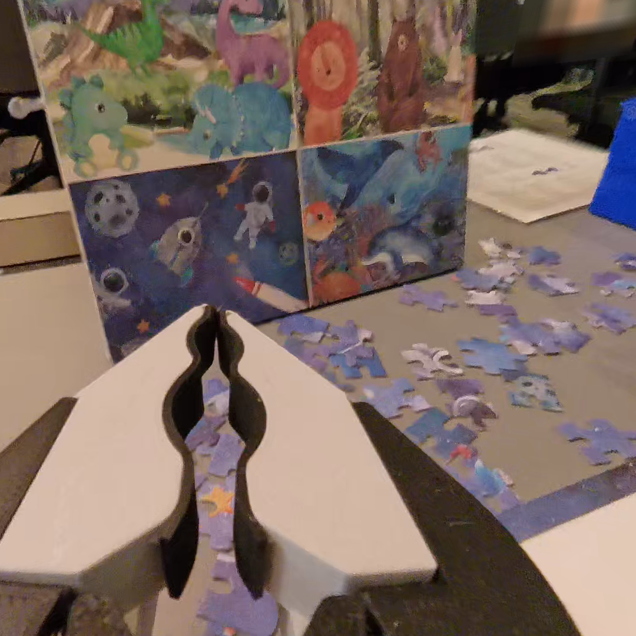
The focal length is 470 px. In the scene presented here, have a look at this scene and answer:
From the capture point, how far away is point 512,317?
0.384 meters

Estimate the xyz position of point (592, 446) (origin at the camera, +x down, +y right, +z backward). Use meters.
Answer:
(0.071, 0.141, -0.284)

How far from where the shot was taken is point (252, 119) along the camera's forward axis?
0.303 meters

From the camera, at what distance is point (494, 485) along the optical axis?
252 mm

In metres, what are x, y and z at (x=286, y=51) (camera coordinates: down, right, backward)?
(-0.162, -0.024, -0.307)

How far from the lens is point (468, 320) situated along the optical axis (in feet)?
1.226

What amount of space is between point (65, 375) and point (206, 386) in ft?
0.295

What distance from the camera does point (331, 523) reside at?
0.232 feet

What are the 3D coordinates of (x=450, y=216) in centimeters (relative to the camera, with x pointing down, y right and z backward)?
(-7.8, 9.8, -41.5)

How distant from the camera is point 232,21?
0.929ft

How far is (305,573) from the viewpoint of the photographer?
0.066m

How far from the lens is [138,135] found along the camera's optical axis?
0.264 m

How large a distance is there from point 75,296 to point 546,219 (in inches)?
18.18

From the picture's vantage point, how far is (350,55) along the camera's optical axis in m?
0.333
